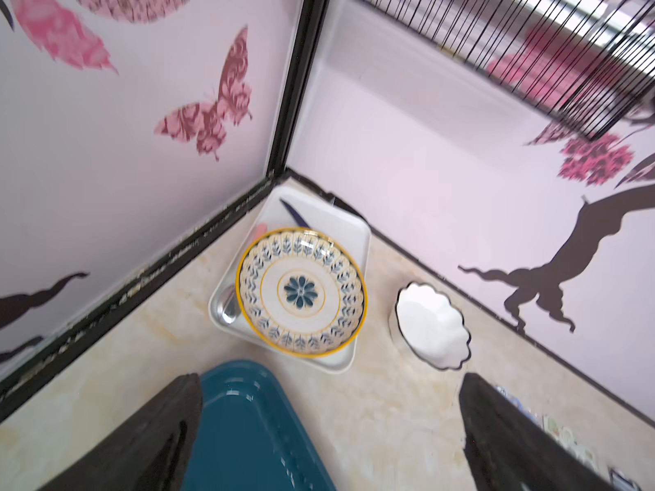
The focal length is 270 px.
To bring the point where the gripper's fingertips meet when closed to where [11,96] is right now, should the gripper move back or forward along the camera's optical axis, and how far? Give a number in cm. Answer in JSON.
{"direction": "forward", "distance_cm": 9.9}

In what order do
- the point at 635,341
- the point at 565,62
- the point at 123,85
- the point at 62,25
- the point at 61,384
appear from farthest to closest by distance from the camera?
the point at 635,341, the point at 565,62, the point at 61,384, the point at 123,85, the point at 62,25

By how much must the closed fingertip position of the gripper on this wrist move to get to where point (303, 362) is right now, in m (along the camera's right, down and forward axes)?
(-0.031, 0.103, 0.288)

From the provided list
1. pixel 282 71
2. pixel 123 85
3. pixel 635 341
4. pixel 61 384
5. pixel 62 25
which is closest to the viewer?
pixel 62 25

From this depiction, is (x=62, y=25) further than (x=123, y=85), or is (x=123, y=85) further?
(x=123, y=85)

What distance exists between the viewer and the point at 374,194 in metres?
0.590

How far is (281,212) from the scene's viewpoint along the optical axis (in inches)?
21.99

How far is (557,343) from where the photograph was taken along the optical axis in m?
0.585

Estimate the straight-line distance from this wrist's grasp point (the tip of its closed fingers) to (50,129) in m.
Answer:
0.303

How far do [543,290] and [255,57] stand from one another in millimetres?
644

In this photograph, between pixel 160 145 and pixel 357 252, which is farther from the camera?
pixel 357 252

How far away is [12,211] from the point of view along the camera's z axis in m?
0.235

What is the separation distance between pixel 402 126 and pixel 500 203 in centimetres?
21.8

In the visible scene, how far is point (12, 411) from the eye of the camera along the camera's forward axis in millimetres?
262

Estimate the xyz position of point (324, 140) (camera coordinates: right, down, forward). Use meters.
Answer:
(-0.007, -0.207, 0.575)

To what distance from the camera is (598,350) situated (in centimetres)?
55.9

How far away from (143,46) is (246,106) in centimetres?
19.6

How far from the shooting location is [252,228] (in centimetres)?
50.0

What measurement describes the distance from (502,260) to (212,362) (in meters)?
0.536

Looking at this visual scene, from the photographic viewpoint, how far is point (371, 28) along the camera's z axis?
439 millimetres

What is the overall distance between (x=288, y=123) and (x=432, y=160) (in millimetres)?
290

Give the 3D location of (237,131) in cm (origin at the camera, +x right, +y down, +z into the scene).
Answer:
(-15.2, -18.1, 45.8)

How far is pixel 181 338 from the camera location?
1.152ft

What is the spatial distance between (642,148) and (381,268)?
41.2 centimetres

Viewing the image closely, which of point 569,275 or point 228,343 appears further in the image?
point 569,275

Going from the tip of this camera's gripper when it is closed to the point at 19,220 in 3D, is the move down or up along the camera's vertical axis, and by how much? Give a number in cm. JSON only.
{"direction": "up", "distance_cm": 6.9}

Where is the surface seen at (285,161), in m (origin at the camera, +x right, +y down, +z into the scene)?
(-0.096, -0.182, 0.630)
